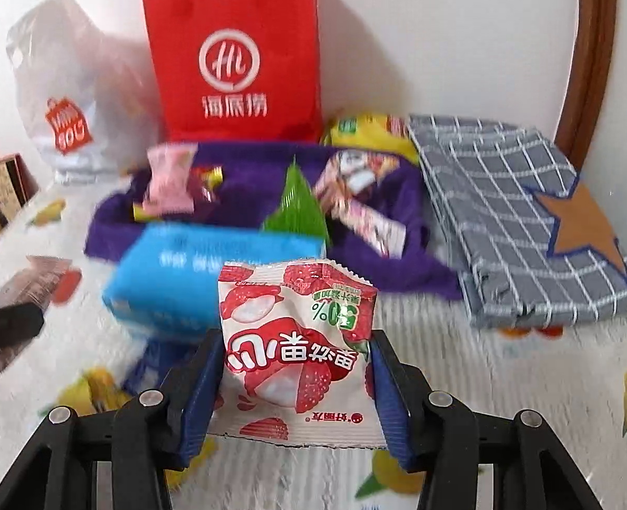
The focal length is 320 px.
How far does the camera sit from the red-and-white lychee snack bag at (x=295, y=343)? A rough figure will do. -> approx. 10 cm
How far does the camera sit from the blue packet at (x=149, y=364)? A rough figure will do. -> approx. 20 cm
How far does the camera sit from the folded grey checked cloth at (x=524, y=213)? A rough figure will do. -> approx. 32 cm
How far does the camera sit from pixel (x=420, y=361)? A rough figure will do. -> approx. 22 cm
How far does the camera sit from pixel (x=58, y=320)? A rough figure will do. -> approx. 23 cm
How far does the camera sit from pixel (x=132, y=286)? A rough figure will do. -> approx. 20 cm
